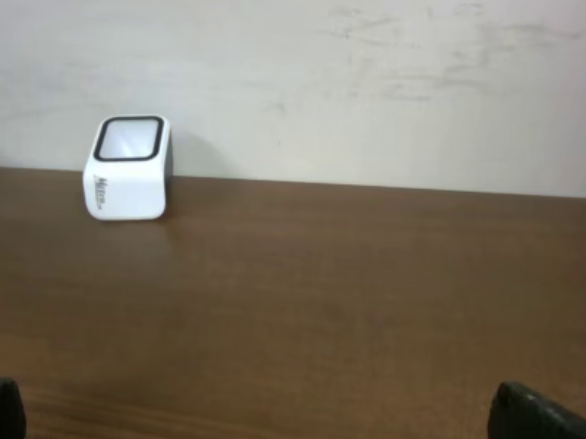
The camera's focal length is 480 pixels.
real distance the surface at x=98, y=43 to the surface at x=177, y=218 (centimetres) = 24.9
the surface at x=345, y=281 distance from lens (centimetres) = 43.6
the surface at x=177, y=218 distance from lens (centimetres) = 53.9
